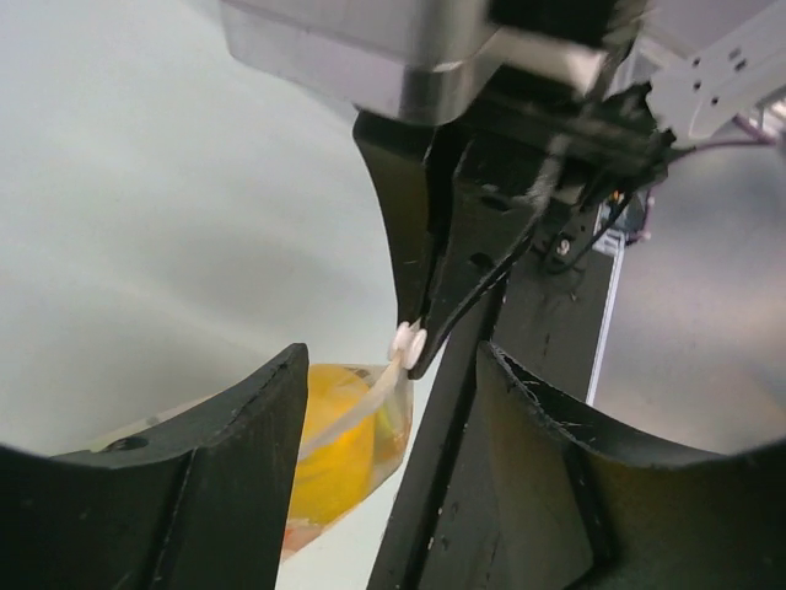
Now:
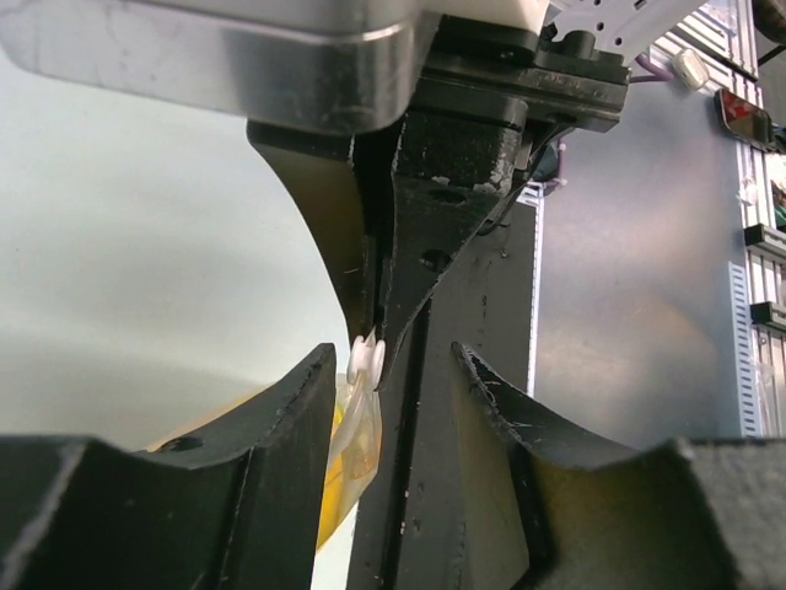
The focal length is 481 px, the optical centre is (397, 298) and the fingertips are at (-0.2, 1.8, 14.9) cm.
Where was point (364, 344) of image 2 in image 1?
[408, 329]
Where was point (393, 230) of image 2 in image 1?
[449, 230]
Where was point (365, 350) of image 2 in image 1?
[408, 333]
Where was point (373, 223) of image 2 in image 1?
[435, 221]
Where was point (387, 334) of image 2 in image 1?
[430, 325]
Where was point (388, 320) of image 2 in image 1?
[433, 312]
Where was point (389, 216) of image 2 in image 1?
[448, 217]
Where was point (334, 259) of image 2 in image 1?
[398, 250]
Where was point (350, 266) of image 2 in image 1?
[410, 257]
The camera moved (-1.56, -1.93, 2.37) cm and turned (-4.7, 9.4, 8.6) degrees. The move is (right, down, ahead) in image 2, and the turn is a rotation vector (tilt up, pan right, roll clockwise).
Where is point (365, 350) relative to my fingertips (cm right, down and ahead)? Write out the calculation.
Same point in image 1: (408, 333)
Lens distortion: small
Without the rotation = (408, 333) rotated by (4.7, -9.4, -8.6) degrees = (331, 298)
Parallax in y = 298 − 350 = -52 px
Pixels from centre = 298 − 298 = 0 px
Depth = (focal length × move down − pixels from centre × move ahead) / parallax = (481 × (-1.93) − 0 × 2.37) / (-52) = (-928.33 − 0) / (-52) = -928.33 / (-52) = 17.9 cm
Right of the camera = (x − centre x) × depth / focal length = (365 − 397) × 17.9 / 481 = -1.2 cm
Down from the camera = (y − centre y) × depth / focal length = (350 − 298) × 17.9 / 481 = 1.9 cm
Offset = (right, down, depth) − fingertips = (-1.2, 1.9, 17.9) − (-0.2, 1.8, 14.9) = (-1.0, 0.1, 3.0) cm
Between the fingers? no
